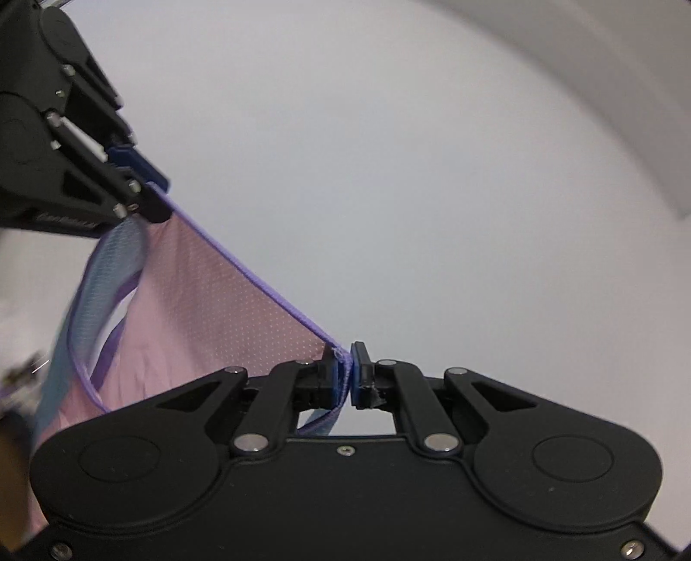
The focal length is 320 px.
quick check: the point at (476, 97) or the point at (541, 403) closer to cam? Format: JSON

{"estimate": "point at (541, 403)"}

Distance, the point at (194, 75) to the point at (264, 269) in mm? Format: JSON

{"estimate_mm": 546}

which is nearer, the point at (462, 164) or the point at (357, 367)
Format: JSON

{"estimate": "point at (357, 367)"}

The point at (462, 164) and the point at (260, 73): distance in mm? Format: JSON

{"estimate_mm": 502}

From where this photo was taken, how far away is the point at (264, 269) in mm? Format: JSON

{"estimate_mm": 520}

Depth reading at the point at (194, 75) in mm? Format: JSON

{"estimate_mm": 609}

